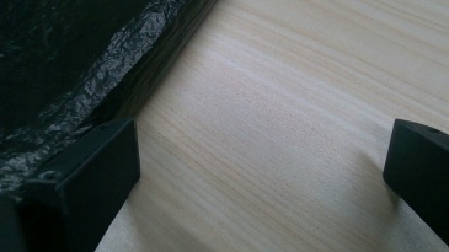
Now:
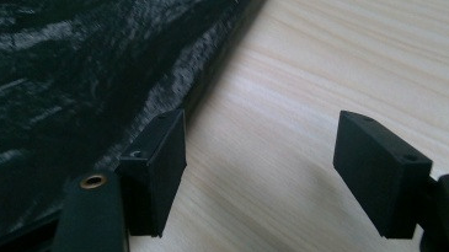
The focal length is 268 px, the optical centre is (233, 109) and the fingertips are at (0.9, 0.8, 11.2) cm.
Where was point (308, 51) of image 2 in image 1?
[295, 10]
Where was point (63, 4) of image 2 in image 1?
out of view
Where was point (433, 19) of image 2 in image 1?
out of view
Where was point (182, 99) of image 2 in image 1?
[145, 54]
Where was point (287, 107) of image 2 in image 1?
[272, 68]
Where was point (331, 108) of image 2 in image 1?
[320, 71]
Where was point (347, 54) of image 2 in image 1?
[337, 16]
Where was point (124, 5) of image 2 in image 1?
out of view
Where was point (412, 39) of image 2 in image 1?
[403, 5]
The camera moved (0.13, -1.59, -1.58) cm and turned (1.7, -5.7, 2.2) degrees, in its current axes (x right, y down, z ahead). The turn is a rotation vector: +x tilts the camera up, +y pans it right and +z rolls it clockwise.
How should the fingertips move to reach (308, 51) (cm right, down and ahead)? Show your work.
Match in image 1: (295, 10)
Lens distortion: small
Corrected for the turn = (295, 10) rotated by (-1.7, 5.7, -2.2) degrees = (319, 13)
Disparity in y = 13 − 51 = -38 px
Pixels from centre = 13 − 109 = -96 px
Depth = (focal length × move down − pixels from centre × move ahead) / disparity = (268 × (-1.59) − (-96) × (-1.58)) / (-38) = (-426.12 − 151.68) / (-38) = -577.8 / (-38) = 15.2 cm
Right of the camera = (x − centre x) × depth / focal length = (308 − 233) × 15.2 / 268 = 4.3 cm
Down from the camera = (y − centre y) × depth / focal length = (51 − 109) × 15.2 / 268 = -3.3 cm
Offset = (right, down, depth) − fingertips = (4.3, -3.3, 15.2) − (0.9, 0.8, 11.2) = (3.4, -4.1, 4.0) cm
Between the fingers? no
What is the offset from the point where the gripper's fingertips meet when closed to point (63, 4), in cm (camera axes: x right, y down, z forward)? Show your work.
Match in image 1: out of view, so can't triangulate
Estimated depth ≈ 19.3 cm
Right of the camera ≈ -12.4 cm
Down from the camera ≈ -7.7 cm
Offset = (right, down, depth) − fingertips = (-12.4, -7.7, 19.3) − (0.9, 0.8, 11.2) = (-13.3, -8.5, 8.1) cm
Between the fingers? no
